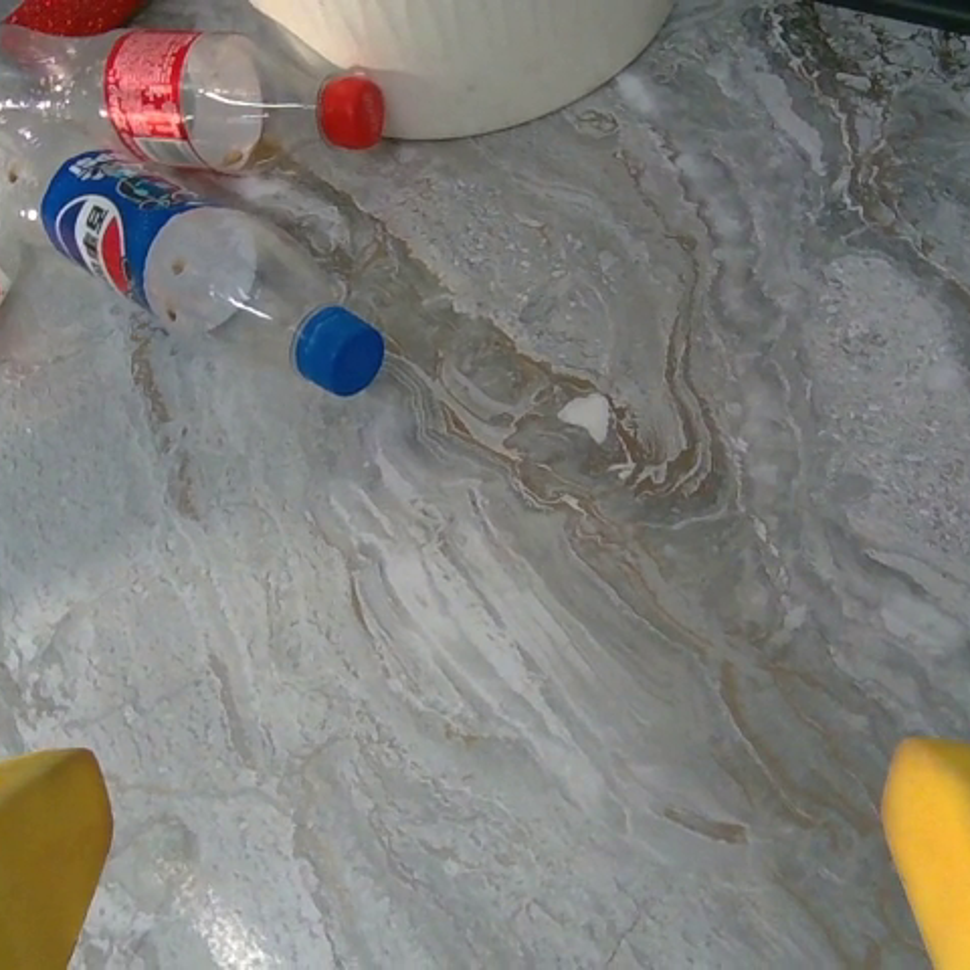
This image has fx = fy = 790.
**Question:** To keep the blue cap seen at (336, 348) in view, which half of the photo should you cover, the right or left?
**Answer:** right

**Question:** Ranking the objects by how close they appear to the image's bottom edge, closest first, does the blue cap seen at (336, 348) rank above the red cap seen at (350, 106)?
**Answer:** yes

